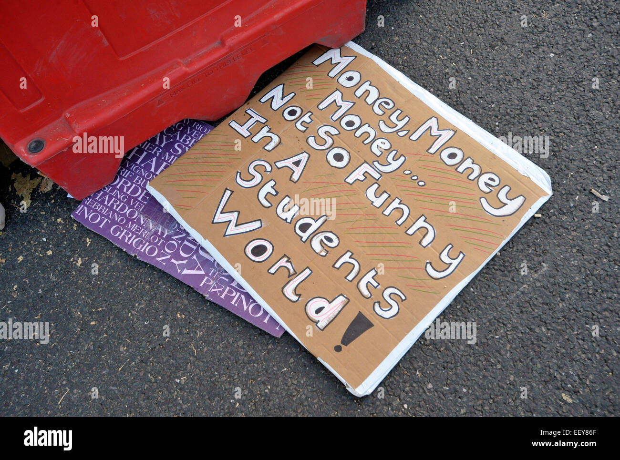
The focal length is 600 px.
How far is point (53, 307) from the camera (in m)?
0.961
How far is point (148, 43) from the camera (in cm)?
89.8
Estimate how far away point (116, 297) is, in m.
0.962
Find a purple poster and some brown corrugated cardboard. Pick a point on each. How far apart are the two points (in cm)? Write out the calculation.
Purple poster: pixel (162, 229), depth ~ 99.3 cm
Brown corrugated cardboard: pixel (353, 207), depth ~ 96.7 cm
Offset across the image ~ 31.6 cm
Depth offset = 99.3 - 96.7 = 2.6 cm
Distance = sqrt(offset across the image**2 + depth offset**2) = sqrt(31.6**2 + 2.6**2) = 31.7 cm
